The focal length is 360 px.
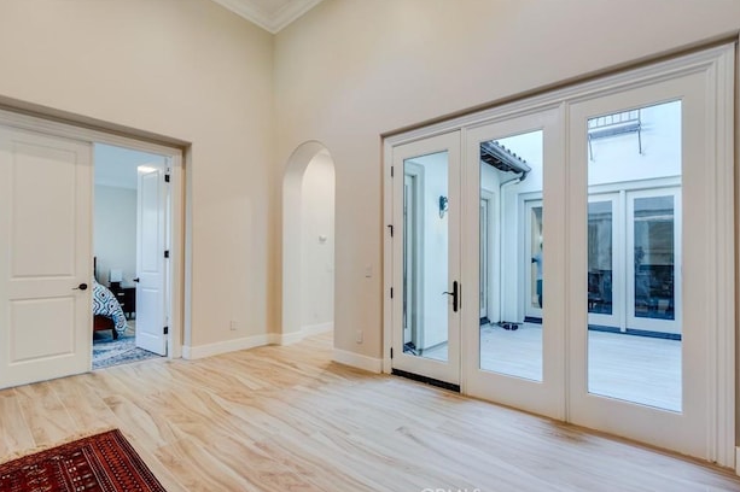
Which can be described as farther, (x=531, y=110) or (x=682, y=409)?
(x=531, y=110)

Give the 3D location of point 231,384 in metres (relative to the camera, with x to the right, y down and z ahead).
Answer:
(-1.41, 1.40, 3.57)

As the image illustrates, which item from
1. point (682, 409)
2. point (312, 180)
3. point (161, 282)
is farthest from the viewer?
point (312, 180)

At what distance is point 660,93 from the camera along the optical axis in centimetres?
246

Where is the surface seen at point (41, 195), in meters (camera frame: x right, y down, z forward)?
(-3.38, -0.51, 3.62)

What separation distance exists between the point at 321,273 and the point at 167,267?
2.48 m

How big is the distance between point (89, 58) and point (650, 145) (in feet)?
17.0

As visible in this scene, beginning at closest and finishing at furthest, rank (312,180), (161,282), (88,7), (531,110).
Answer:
(531,110), (88,7), (161,282), (312,180)

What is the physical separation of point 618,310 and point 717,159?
1.15m

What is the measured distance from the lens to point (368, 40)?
13.5ft

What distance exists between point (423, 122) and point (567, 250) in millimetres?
1840

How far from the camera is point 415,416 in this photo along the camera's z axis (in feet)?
9.32

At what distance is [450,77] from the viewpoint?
3.42 metres

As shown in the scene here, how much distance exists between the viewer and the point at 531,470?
2.13 metres

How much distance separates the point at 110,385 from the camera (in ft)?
11.5

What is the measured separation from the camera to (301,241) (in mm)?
5679

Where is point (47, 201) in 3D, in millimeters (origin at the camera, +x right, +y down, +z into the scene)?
(-3346, -456, 3653)

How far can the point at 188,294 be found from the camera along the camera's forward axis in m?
4.47

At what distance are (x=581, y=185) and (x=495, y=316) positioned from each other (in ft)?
4.37

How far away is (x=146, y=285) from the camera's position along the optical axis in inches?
190

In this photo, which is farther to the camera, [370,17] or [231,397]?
[370,17]

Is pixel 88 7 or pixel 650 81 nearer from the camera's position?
pixel 650 81

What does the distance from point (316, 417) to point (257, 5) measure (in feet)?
17.3
